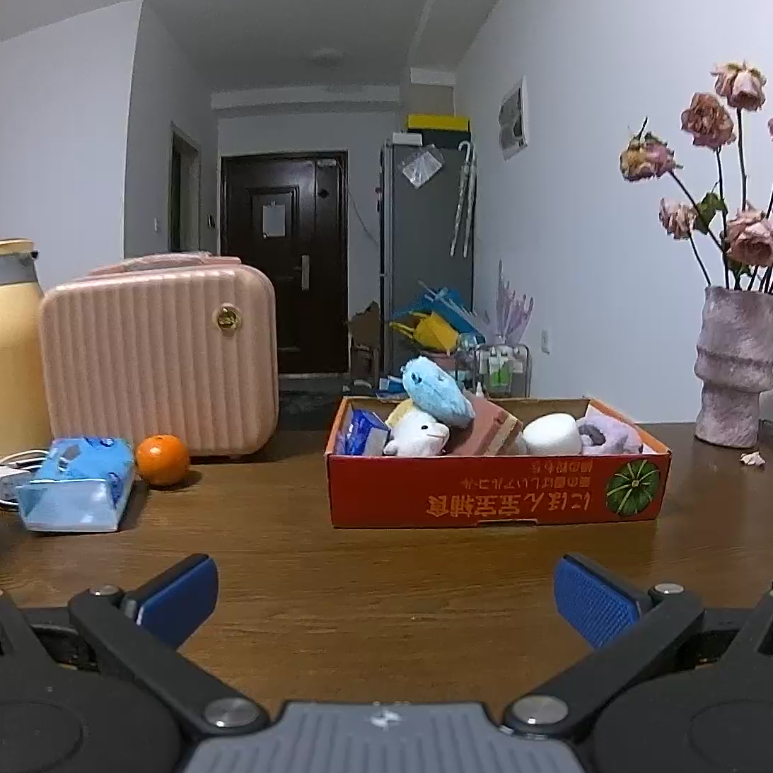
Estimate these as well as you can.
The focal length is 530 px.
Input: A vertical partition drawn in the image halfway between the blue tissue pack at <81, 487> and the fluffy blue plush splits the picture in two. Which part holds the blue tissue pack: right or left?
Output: Left.
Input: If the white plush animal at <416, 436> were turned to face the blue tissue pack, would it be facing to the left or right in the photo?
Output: Left.
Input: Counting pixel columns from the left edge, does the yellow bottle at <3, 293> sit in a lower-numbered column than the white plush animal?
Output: Yes.
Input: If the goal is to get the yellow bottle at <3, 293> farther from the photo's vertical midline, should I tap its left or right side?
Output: Right.
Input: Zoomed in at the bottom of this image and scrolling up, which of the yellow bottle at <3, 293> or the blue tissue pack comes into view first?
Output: The blue tissue pack.
